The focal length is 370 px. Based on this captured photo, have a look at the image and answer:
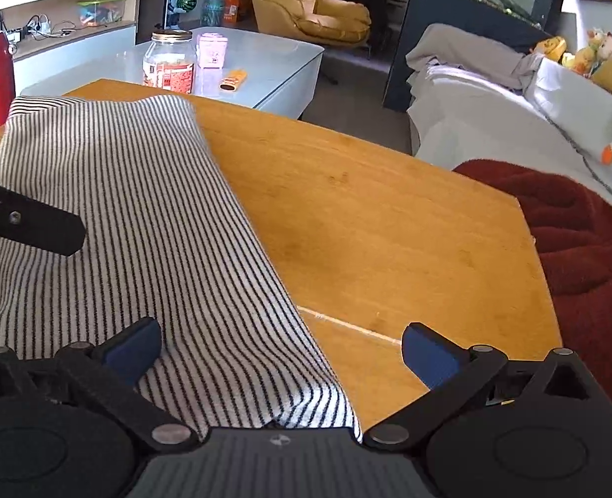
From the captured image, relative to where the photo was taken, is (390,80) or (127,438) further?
(390,80)

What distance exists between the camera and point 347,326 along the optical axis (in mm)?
213

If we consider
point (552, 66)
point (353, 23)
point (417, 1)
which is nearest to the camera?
point (552, 66)

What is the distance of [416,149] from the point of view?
4.940 ft

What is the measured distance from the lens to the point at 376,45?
360.0cm

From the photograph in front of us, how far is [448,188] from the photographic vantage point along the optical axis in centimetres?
37.4

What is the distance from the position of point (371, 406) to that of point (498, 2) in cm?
260.4

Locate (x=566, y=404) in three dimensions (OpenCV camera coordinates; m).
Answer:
(0.053, 0.031, 0.056)

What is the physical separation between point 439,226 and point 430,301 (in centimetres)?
9.7

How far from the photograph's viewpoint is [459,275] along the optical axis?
10.66 inches

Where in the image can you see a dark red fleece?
[594, 249]

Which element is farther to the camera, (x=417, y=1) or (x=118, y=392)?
(x=417, y=1)

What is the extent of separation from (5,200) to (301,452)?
0.127 metres

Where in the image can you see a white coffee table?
[257, 64]

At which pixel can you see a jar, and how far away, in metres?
(170, 59), 0.652 metres

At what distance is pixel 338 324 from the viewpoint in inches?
8.37

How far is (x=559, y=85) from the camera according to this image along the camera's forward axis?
1.341m

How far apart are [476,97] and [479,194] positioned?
3.314 ft

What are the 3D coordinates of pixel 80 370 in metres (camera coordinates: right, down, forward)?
(-0.051, 0.029, 0.071)

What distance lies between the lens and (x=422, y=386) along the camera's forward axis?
0.190 m
